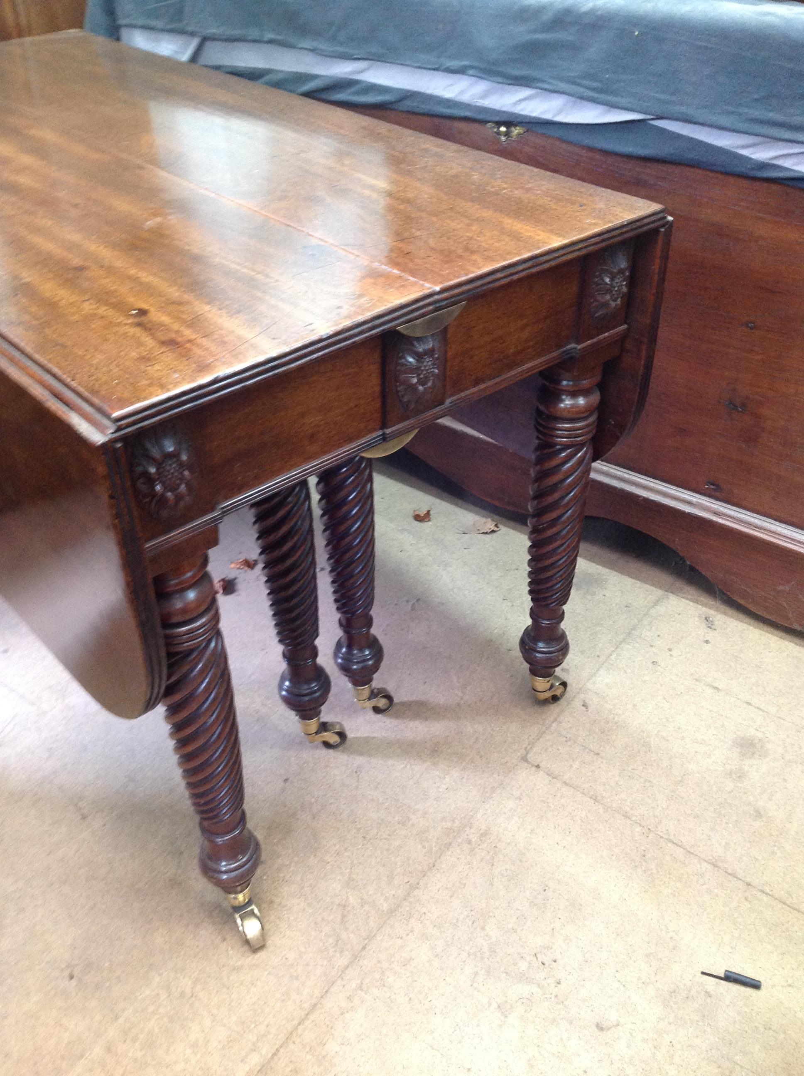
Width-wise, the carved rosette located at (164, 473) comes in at 6 cm.
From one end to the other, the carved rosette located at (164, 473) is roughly 9 cm.
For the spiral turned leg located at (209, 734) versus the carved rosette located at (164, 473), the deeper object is the spiral turned leg.
